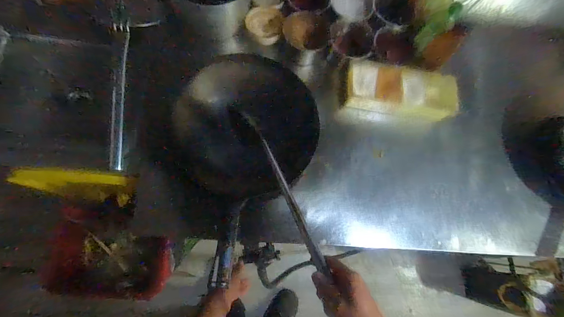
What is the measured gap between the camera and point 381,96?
0.73 m

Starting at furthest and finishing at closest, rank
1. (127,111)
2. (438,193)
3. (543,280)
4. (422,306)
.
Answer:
(422,306) > (543,280) > (438,193) > (127,111)

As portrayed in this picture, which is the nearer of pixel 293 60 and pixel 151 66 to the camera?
pixel 151 66

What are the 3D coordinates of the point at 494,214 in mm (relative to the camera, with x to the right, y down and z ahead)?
(571, 152, 731)

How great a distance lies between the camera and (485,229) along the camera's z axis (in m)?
0.73

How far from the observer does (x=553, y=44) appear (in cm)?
74.2

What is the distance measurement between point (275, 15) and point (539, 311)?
1.58 metres

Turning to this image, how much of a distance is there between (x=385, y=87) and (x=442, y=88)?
0.15 metres

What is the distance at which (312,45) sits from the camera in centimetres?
74.8

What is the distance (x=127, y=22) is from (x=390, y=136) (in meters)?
0.70

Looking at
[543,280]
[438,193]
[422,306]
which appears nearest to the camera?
[438,193]

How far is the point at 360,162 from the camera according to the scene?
708 mm

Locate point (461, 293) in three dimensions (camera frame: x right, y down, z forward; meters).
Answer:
(0.934, 0.702, 1.411)

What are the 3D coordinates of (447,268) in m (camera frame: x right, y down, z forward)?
(0.870, 0.578, 1.425)

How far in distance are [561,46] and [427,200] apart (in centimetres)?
54.9

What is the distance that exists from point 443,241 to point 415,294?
2.790 ft

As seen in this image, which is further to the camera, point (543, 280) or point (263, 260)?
point (543, 280)

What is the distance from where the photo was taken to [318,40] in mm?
745

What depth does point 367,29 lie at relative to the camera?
73.4 centimetres

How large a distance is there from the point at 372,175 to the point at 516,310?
1161 mm

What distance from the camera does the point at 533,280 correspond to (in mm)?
1133

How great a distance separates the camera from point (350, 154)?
27.83 inches

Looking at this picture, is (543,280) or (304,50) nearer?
(304,50)
